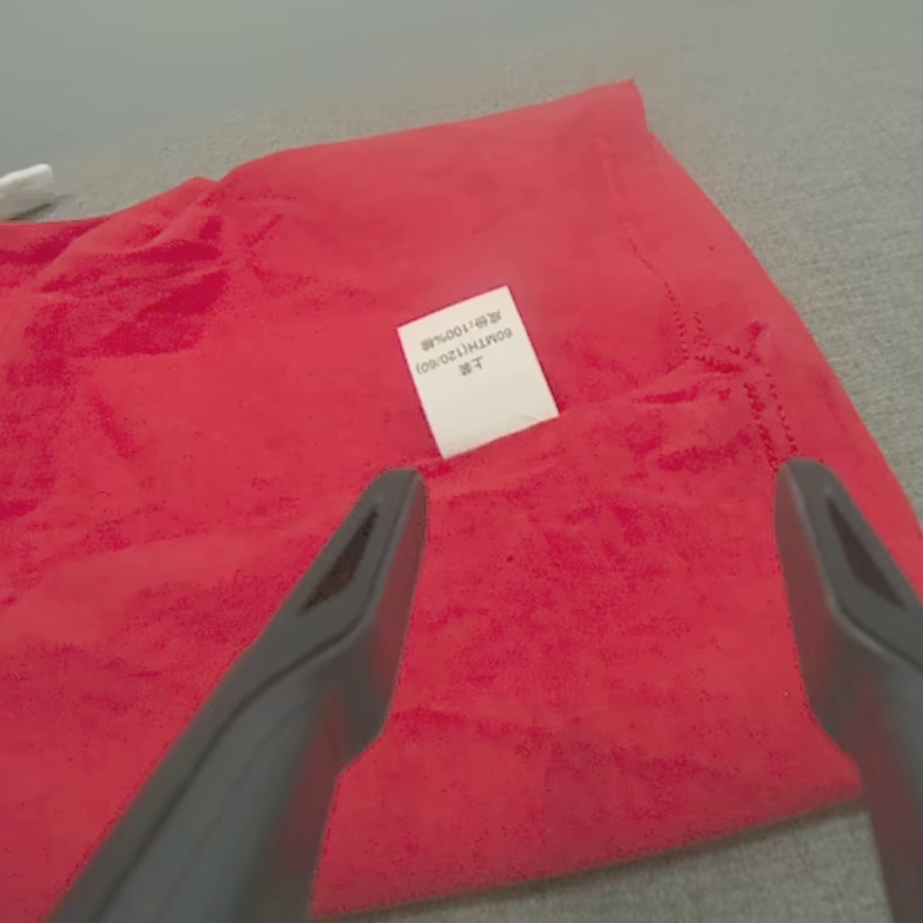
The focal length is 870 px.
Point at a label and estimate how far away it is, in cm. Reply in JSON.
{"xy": [478, 372], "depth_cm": 17.5}
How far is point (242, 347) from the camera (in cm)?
22.7
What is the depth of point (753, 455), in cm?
16.8
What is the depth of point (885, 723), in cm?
7.6
